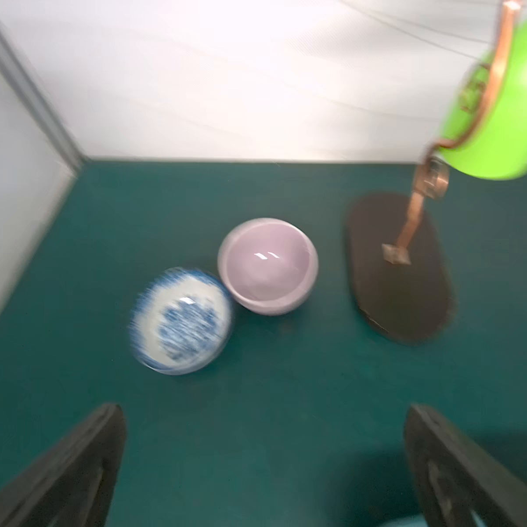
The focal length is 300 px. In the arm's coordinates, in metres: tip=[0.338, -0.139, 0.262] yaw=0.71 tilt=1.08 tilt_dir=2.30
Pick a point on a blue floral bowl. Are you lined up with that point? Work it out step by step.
Blue floral bowl: pixel (180, 319)
Spot straight below the gripper: (279, 459)
Error right in the image ~ -0.121 m
Error up in the image ~ 0.140 m
Image right, in the arm's axes = (cos(yaw), sin(yaw)) = (cos(0.71), sin(0.71)) = (0.758, 0.652)
Image up, in the arm's axes = (-sin(yaw), cos(yaw)) = (-0.652, 0.758)
Move = error right * image right + error up * image up = -0.121 * (0.758, 0.652) + 0.140 * (-0.652, 0.758) = (-0.183, 0.027) m
Target = tip + move = (0.338, -0.139) + (-0.183, 0.027) = (0.155, -0.112) m
Distance to move = sqrt((-0.183)**2 + 0.027**2) = 0.185 m
Lined up (within 0.02 m)? 0.185 >= 0.02, so no
